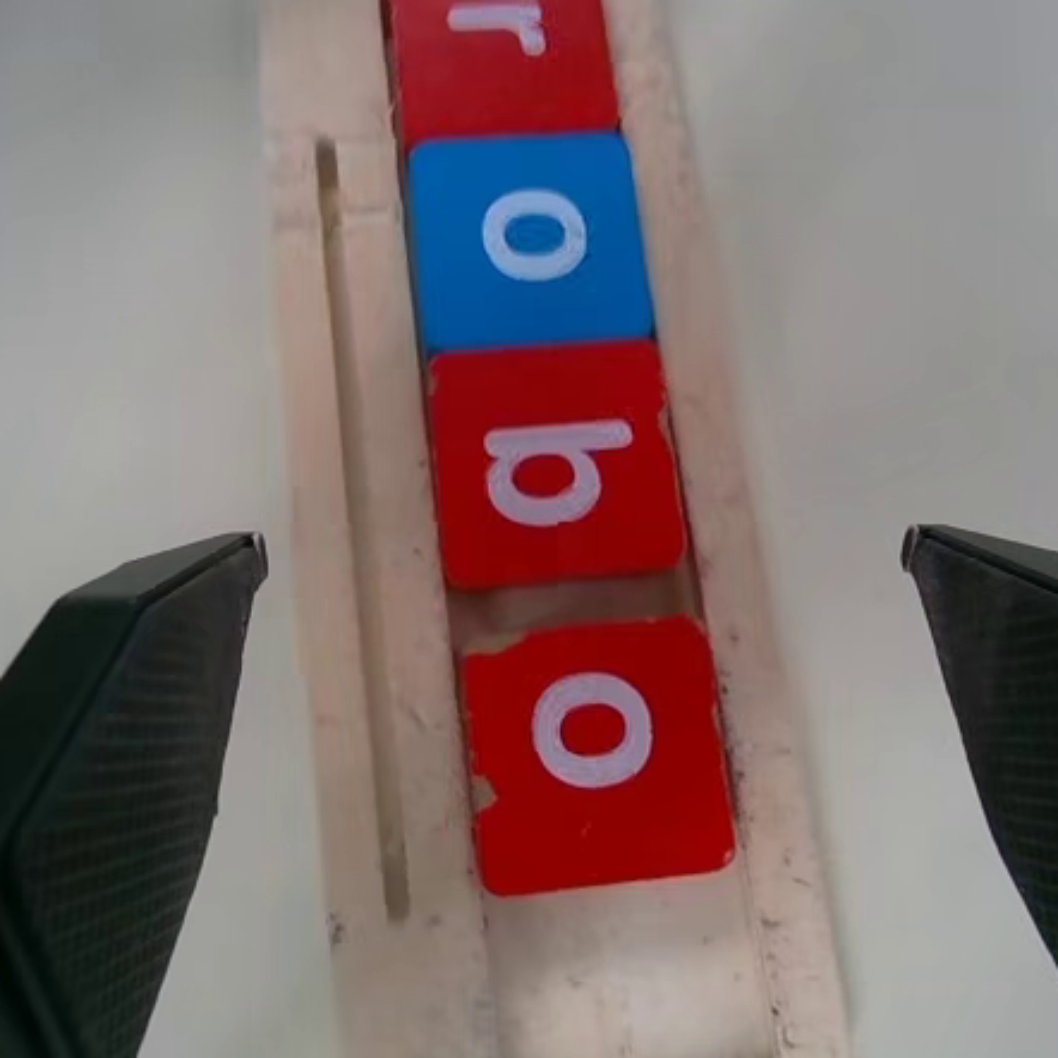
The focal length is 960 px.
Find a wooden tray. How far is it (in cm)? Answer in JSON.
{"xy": [688, 968], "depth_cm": 11.5}
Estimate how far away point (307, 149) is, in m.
0.140
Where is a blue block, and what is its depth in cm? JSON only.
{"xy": [523, 221], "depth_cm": 13.3}
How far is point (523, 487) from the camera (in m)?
0.122
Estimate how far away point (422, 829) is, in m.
0.116
